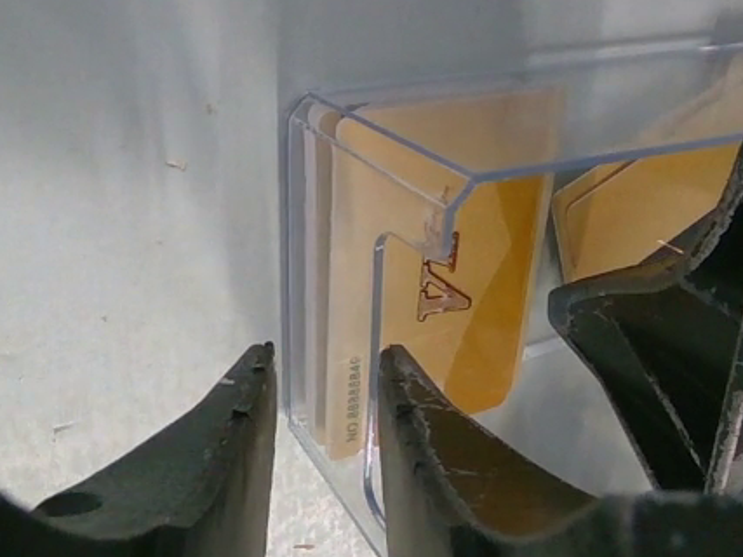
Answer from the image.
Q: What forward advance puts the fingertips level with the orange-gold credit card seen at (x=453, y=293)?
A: about 2.7 centimeters
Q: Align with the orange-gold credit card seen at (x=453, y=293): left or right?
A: right
